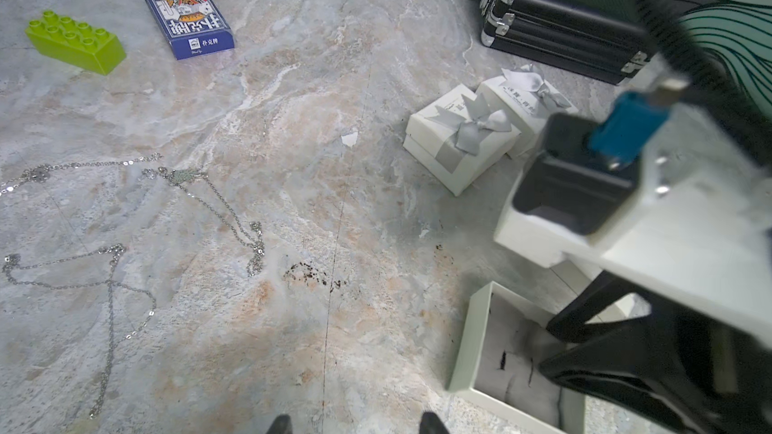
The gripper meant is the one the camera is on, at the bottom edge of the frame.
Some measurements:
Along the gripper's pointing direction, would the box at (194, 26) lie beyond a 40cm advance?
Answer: nope
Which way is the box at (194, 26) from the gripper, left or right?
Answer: left
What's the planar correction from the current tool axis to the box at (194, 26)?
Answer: 15.8cm to the left, 13.8cm up
